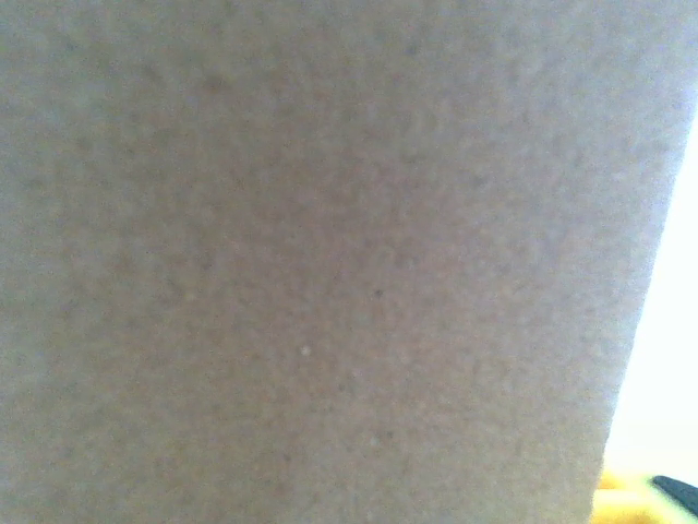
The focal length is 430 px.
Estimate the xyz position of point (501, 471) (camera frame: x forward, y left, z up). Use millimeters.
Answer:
(34, -12, -16)

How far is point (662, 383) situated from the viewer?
0.706 ft

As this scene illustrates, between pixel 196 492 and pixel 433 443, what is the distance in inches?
0.64

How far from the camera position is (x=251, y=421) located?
1.02 inches

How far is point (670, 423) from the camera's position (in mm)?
226

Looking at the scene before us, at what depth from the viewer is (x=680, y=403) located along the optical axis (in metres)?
0.212

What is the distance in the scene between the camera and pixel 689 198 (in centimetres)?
16.4

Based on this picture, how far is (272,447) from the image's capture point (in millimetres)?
27

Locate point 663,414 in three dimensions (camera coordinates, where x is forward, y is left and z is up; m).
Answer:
(0.227, -0.168, -0.079)

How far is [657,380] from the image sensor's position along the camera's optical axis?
0.217 metres

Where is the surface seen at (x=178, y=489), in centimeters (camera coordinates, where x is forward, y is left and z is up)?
(2.6, 1.1, -1.4)

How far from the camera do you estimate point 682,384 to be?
20.4 centimetres

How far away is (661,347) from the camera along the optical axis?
203 mm
